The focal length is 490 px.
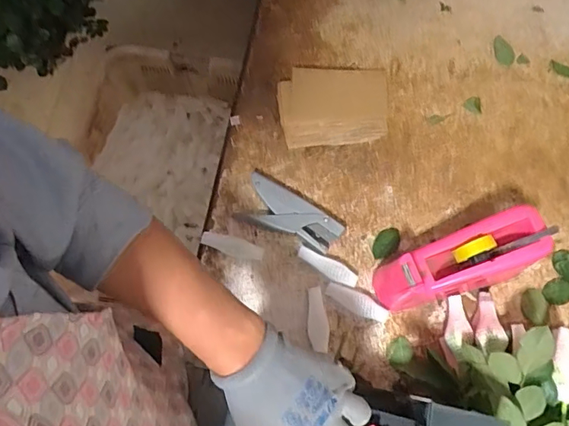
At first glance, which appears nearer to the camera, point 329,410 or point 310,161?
point 329,410

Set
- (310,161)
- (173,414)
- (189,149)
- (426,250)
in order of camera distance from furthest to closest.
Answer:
1. (189,149)
2. (310,161)
3. (426,250)
4. (173,414)

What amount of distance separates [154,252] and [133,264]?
1.9cm

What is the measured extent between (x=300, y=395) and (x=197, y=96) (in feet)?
3.657

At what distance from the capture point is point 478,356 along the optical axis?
565 mm

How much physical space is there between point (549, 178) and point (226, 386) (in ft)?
1.825

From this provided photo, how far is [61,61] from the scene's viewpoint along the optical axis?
68.49 inches

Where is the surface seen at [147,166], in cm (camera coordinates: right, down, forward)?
(-37.3, -12.6, 133.4)

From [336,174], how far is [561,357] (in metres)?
0.363

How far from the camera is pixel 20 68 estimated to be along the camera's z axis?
158.4 centimetres

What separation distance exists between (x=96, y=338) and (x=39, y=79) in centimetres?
163.7

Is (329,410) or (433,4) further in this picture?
(433,4)

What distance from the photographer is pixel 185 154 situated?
4.466 feet

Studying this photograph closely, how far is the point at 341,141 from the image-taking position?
72.4 centimetres

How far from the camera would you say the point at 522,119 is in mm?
747

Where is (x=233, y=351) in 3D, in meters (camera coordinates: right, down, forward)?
(-0.043, 0.116, 0.409)

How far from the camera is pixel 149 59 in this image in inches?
52.93

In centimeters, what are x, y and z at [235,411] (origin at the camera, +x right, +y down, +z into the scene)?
(-4.1, 16.7, 41.1)

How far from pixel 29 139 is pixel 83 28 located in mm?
1543

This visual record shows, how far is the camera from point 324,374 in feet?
1.410

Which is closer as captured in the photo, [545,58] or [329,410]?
[329,410]

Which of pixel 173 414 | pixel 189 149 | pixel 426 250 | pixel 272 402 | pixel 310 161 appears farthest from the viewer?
pixel 189 149

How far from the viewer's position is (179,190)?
4.222 ft
